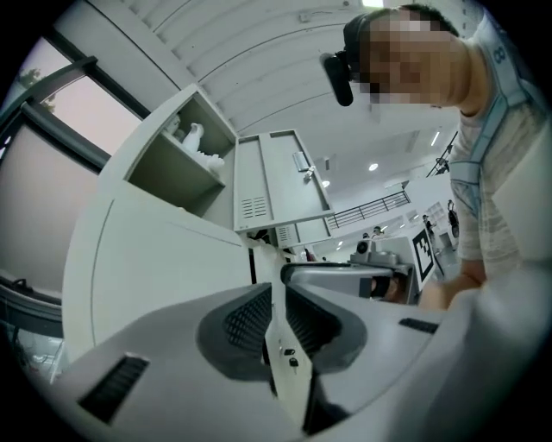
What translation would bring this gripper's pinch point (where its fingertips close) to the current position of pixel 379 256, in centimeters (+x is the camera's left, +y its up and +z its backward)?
(-11.7, 1.1, -2.4)

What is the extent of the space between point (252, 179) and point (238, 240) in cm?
19.5

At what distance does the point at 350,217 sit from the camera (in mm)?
5996

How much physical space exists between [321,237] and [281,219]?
1.102 feet

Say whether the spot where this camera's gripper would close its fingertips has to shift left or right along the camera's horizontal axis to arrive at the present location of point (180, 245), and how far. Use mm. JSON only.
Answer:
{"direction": "left", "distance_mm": 152}

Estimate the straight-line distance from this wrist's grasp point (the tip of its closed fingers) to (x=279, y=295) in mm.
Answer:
317

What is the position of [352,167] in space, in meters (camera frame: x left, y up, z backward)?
(-3.172, 2.352, -4.837)

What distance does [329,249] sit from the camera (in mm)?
6504

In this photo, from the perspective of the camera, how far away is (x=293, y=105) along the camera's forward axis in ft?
3.84

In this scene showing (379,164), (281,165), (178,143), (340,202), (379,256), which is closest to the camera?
(379,256)

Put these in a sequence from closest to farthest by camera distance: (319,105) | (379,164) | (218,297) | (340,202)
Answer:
(218,297), (319,105), (379,164), (340,202)

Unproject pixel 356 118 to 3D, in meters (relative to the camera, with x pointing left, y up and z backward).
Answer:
(-1.066, 1.398, -1.317)

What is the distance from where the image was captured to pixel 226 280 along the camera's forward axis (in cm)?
22.6

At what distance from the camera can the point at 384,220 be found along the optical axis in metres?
5.21

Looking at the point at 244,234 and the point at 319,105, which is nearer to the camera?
the point at 244,234

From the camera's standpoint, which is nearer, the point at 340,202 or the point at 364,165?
the point at 364,165

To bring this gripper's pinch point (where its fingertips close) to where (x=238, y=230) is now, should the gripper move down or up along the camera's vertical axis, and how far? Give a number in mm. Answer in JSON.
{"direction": "up", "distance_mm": 33}

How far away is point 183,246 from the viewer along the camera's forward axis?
17.1 centimetres

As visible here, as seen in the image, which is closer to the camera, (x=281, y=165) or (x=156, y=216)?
(x=156, y=216)

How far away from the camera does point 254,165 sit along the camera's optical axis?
0.42 m

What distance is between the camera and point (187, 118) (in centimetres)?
33.8

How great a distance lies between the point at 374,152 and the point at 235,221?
6.16m

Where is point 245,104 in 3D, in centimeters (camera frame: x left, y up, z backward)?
(33.9, 125.5, -109.1)

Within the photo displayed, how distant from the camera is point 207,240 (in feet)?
0.73

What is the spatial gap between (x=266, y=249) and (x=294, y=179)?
0.23 m

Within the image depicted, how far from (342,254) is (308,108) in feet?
21.73

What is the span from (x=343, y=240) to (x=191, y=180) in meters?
6.96
